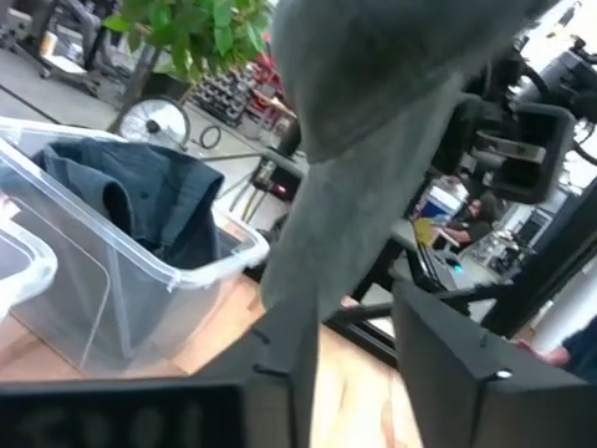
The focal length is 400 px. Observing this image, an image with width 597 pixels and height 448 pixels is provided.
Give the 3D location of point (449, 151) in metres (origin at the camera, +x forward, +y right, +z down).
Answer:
(0.284, 0.109, -0.052)

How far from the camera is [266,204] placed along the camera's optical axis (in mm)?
1143

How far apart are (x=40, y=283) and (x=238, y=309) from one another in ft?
1.25

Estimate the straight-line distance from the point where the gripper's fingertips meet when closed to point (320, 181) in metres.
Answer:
0.06

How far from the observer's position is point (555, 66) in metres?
0.31

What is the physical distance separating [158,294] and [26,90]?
155.17 inches

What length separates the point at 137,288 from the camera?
33.4 centimetres

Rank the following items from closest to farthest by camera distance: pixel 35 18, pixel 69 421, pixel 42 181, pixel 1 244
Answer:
pixel 69 421, pixel 1 244, pixel 42 181, pixel 35 18

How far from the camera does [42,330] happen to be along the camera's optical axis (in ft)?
1.26

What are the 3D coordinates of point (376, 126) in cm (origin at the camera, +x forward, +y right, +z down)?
(14.3, 2.8, -3.5)

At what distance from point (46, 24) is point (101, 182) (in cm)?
477.0

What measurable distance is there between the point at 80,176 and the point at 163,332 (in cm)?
15.6

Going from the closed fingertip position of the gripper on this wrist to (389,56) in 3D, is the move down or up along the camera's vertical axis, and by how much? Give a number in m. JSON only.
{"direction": "up", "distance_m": 0.075}

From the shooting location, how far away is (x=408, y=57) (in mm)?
130

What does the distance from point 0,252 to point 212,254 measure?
0.703ft

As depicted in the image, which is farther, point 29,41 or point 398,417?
point 29,41

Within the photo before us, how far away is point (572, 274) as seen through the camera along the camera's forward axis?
1.999 feet

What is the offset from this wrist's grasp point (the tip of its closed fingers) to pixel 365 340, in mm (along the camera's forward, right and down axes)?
(574, 98, 179)

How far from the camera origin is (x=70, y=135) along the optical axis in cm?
45.2

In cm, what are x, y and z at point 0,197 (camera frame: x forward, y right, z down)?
(37.1, -26.2, -2.4)

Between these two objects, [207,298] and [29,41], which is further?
[29,41]

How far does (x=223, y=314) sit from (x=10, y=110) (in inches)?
128.28

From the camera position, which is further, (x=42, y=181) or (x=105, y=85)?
(x=105, y=85)

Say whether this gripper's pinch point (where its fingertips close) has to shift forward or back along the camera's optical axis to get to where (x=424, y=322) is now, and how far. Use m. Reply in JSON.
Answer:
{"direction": "back", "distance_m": 0.030}

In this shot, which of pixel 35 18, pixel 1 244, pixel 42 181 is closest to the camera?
pixel 1 244

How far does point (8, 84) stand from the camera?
11.042 ft

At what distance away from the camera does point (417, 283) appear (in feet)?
3.35
